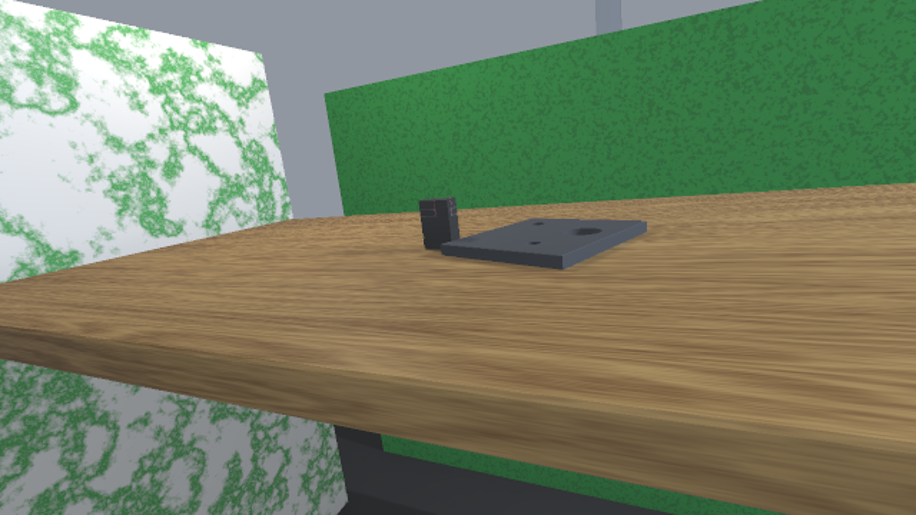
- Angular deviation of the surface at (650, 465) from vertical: 0 deg
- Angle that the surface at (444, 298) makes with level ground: 0 deg
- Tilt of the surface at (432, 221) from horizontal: 90 deg
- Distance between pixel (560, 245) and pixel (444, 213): 124 millimetres
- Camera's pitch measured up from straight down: 77 deg
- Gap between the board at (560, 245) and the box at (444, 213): 4 millimetres
